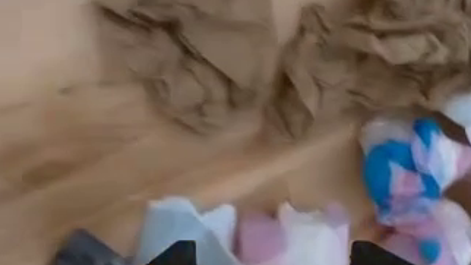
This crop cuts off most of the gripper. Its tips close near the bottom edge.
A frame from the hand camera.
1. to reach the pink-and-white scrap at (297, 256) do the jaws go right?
Yes
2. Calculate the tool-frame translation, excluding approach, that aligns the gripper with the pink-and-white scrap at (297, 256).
Right: 0.7 inches, down: 1.9 inches
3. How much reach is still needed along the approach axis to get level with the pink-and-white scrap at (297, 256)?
About 3.6 inches
